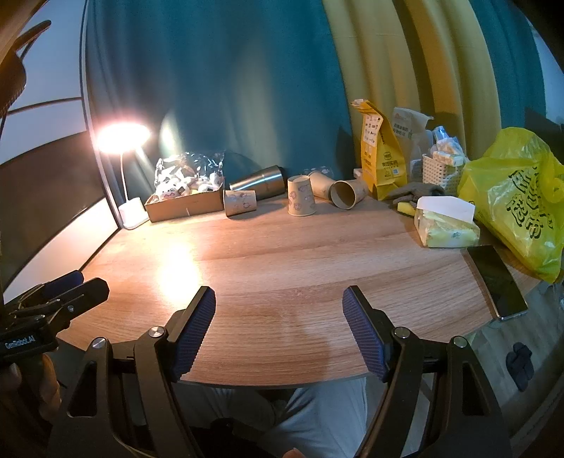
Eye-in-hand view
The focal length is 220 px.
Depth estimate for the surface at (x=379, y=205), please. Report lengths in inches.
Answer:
19.8
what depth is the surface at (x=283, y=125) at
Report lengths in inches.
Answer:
24.2
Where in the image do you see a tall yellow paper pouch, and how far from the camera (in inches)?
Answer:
(x=381, y=155), 18.8 inches
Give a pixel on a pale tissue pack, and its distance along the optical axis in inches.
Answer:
(x=444, y=226), 11.9 inches
